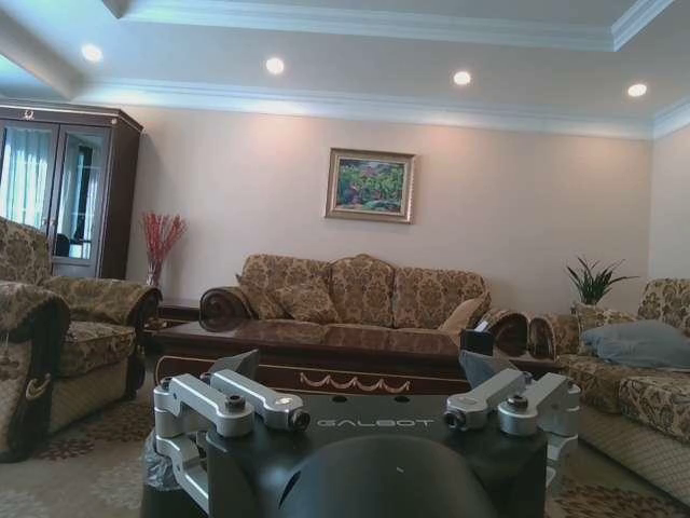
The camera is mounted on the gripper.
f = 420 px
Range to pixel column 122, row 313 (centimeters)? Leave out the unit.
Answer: 231.3
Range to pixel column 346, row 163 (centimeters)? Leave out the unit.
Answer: 393.4
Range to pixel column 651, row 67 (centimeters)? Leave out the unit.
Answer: 311.6
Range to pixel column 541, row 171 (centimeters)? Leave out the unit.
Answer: 391.3
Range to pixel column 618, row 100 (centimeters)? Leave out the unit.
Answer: 366.3
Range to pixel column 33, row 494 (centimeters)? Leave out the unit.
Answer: 138.8
